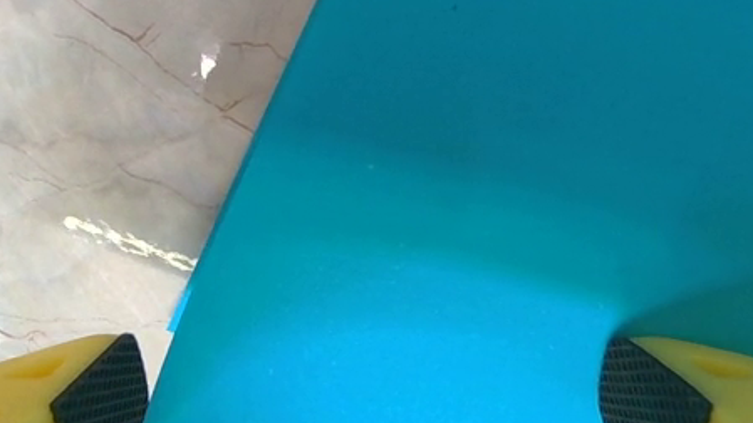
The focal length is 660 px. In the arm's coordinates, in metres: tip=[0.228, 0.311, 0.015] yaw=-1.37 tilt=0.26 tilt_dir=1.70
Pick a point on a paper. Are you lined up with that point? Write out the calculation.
Paper: at (594, 49)
Going straight down, the gripper lands at: (386, 340)
Gap right in the picture: about 0.023 m
Gap up in the picture: about 0.047 m
Picture right, in the arm's axes = (cos(yaw), sin(yaw)) = (cos(-1.37), sin(-1.37)) = (0.199, -0.980)
Picture up, in the arm's axes = (-sin(yaw), cos(yaw)) = (0.980, 0.199)
Move = gap right * picture right + gap up * picture up = 0.023 * (0.199, -0.980) + 0.047 * (0.980, 0.199) = (0.051, -0.013) m
Target = tip + move = (0.228, 0.311) + (0.051, -0.013) = (0.279, 0.298) m
Distance to move = sqrt(0.051^2 + (-0.013)^2) = 0.053 m
Lined up (within 0.02 m)? 0.053 >= 0.02, so no
